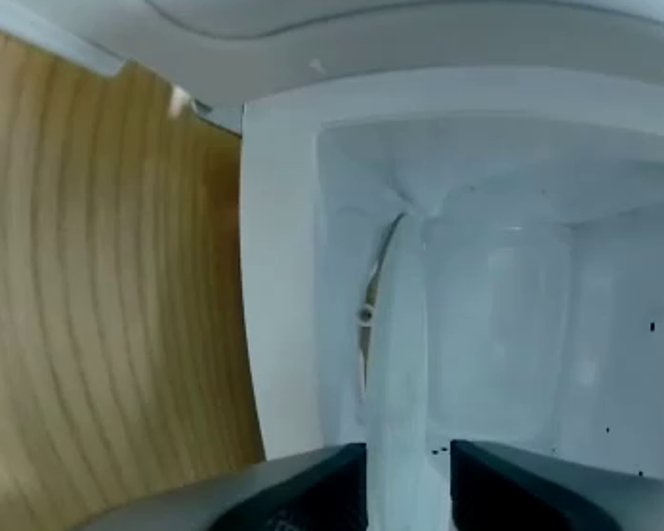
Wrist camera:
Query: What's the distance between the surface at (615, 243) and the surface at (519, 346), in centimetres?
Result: 15.3 centimetres
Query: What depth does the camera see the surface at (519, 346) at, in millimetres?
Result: 267 millimetres
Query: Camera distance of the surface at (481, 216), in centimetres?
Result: 26.6 centimetres
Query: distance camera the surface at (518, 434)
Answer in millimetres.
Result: 265 millimetres
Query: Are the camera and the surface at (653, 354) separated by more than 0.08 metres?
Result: Yes
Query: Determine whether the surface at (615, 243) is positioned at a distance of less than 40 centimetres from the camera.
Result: Yes
